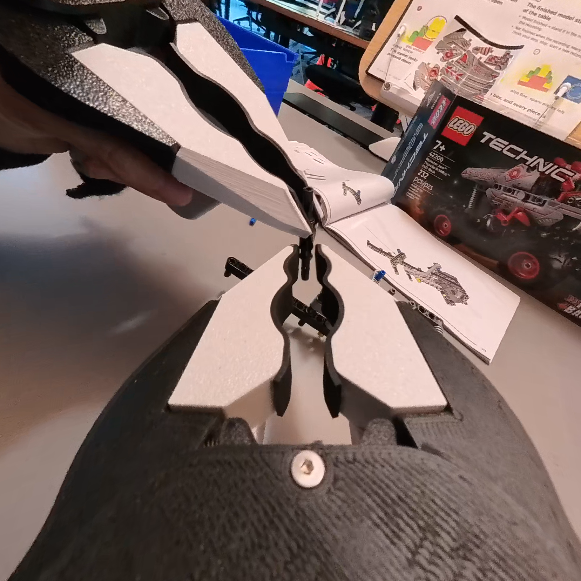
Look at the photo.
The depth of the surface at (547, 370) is 239 millimeters.
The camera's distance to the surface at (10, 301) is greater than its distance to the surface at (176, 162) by 75 millimeters.
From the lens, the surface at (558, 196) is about 252 millimeters away.
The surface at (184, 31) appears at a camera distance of 117 millimeters.
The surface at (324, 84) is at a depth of 2009 millimeters.
